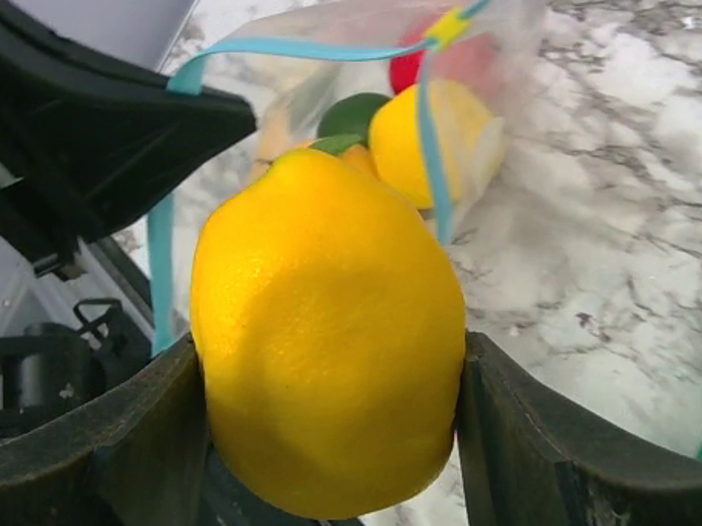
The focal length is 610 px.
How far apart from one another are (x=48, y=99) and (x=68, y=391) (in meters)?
0.32

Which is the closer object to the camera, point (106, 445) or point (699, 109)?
point (106, 445)

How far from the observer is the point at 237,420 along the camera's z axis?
117 mm

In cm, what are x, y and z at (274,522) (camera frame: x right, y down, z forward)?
(-5.9, 20.2, 47.0)

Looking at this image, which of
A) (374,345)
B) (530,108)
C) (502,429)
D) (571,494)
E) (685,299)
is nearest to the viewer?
(571,494)

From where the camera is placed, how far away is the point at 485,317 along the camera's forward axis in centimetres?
40.6

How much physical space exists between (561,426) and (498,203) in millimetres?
346

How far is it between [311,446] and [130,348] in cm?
50.0

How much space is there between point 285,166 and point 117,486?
72mm

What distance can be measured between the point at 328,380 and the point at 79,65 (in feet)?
0.55

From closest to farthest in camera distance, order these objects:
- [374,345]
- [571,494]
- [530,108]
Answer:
[571,494], [374,345], [530,108]

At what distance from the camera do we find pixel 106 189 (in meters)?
0.24

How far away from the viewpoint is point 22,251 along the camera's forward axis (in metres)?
0.22

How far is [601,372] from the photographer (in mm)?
359

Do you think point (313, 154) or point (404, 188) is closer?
point (313, 154)

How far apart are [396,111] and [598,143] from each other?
13.9cm

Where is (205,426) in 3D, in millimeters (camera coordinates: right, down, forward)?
(-30, 34, 125)

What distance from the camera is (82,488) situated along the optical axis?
69mm

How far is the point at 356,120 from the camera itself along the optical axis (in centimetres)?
39.6

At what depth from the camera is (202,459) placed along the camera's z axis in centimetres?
11.5

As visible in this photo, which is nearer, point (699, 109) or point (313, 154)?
point (313, 154)

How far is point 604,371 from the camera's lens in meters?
0.36

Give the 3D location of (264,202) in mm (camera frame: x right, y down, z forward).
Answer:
(-17, -12, 122)
